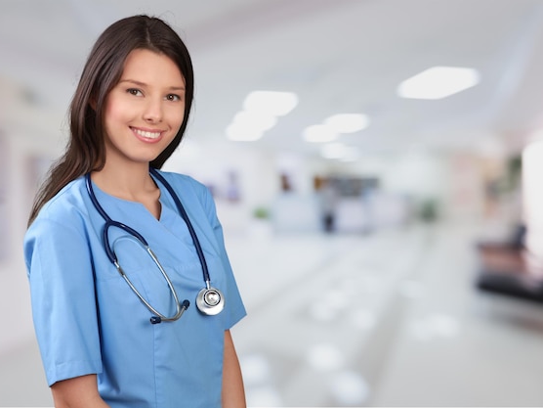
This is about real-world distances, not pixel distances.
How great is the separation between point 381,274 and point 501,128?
12.7ft

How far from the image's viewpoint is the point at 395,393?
8.38ft

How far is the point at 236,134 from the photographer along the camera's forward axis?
7921 mm

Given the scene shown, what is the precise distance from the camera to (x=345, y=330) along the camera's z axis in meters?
3.72

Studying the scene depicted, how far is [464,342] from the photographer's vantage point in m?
3.37

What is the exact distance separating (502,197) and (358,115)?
4.92 m

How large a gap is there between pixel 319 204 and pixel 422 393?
862cm

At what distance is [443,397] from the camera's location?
2486mm

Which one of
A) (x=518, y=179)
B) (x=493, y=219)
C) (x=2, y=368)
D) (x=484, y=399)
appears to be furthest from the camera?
(x=493, y=219)

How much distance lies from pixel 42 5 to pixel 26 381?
235 cm

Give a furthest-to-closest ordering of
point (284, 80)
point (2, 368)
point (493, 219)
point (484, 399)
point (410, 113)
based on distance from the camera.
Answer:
point (493, 219), point (410, 113), point (284, 80), point (2, 368), point (484, 399)

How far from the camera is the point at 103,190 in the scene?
78 cm

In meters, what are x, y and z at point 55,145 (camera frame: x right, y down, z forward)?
(-1.98, -0.54, 4.09)

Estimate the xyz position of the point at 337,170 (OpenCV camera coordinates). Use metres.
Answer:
(2.45, -1.23, 16.52)

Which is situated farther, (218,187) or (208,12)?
(218,187)

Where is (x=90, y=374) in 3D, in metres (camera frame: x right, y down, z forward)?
(-0.27, 0.26, 0.68)

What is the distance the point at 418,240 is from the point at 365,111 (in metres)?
3.69

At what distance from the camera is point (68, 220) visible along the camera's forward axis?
677 mm

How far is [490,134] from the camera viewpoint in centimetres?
885

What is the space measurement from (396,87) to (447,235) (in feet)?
18.2

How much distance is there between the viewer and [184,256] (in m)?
0.79

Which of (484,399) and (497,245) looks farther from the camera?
(497,245)

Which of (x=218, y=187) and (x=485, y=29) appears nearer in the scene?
(x=485, y=29)
